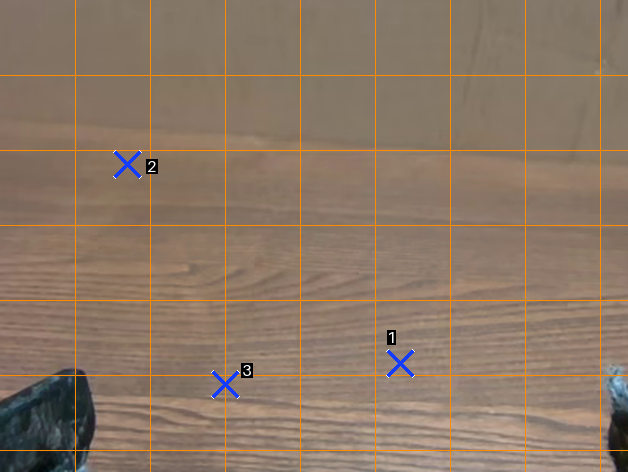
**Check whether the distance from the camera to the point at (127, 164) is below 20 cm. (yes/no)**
no

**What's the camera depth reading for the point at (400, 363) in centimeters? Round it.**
33 cm

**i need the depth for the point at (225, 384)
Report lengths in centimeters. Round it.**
31 cm

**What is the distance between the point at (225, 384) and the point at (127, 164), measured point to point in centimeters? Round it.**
31 cm

